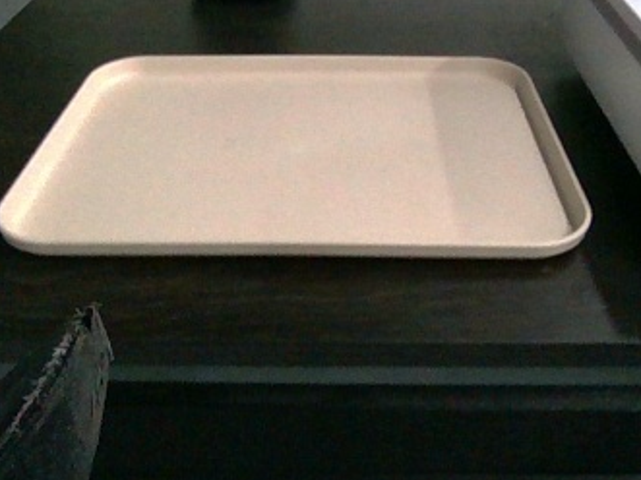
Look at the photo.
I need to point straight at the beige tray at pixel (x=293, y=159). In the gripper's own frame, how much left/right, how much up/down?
41mm left / 168mm down

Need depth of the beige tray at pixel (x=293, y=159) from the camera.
464mm

